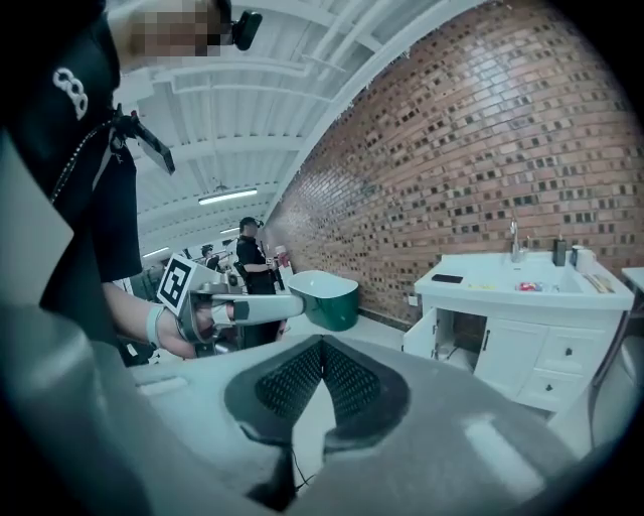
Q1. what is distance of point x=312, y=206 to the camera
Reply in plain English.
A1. Point x=312, y=206 has a depth from the camera of 2348 mm.

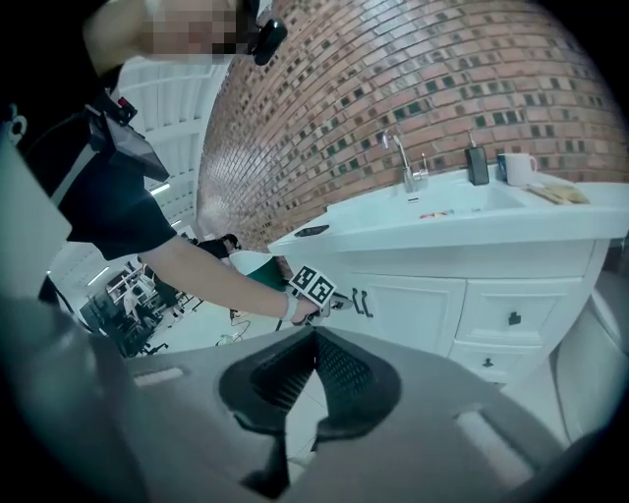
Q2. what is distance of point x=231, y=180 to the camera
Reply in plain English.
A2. Point x=231, y=180 has a depth from the camera of 1580 mm.

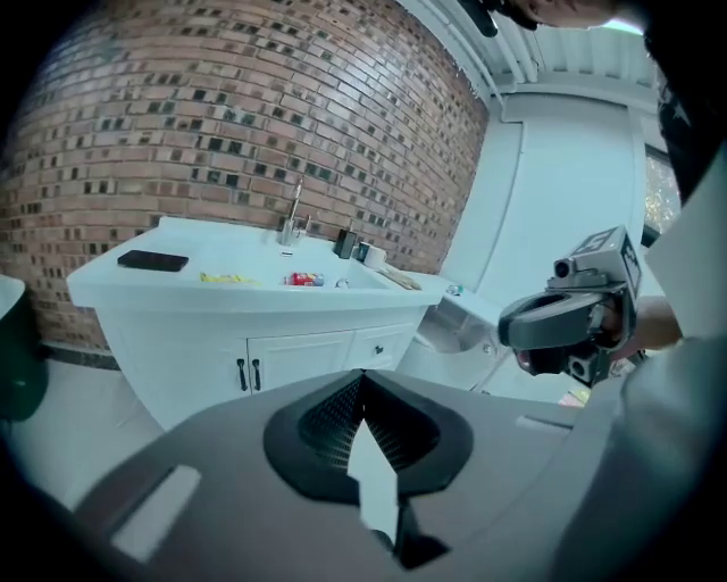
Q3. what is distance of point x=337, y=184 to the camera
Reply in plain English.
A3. Point x=337, y=184 has a depth from the camera of 722 mm.

